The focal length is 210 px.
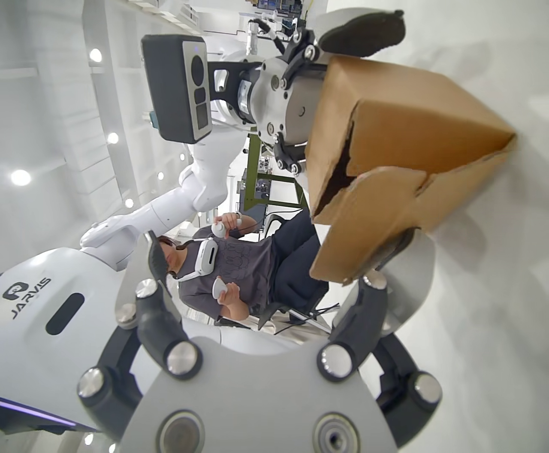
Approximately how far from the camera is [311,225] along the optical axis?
2.533ft

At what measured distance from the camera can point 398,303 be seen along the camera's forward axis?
76mm

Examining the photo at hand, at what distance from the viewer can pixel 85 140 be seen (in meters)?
3.948

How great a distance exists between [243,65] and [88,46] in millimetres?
6166

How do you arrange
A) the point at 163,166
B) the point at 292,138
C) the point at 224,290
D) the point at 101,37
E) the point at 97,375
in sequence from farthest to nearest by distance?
the point at 163,166 > the point at 101,37 > the point at 224,290 > the point at 292,138 > the point at 97,375

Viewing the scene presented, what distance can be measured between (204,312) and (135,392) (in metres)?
0.909

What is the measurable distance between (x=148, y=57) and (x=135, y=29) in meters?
6.384

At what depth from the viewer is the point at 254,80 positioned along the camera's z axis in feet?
0.617

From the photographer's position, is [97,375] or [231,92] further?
[231,92]

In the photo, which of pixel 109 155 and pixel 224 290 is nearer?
pixel 224 290

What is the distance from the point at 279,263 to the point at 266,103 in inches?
29.45

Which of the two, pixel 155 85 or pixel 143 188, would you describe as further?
pixel 143 188

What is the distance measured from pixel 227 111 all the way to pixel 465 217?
23.4 cm

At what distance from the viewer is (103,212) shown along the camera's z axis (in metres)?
4.355

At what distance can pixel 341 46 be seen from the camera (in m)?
0.120

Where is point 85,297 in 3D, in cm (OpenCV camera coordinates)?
(-31.0, 13.6, 31.9)

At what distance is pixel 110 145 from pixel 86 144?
52.8 cm

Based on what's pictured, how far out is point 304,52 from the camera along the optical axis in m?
0.135

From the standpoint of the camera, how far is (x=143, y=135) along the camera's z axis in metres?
4.957

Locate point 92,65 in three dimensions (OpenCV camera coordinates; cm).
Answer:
(-368.0, -310.5, 381.7)

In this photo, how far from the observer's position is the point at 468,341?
0.321 ft

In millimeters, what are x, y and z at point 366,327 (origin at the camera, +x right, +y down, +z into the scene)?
(32, 37, 66)

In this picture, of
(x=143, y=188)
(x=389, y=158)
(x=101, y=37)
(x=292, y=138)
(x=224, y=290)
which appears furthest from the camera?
(x=143, y=188)
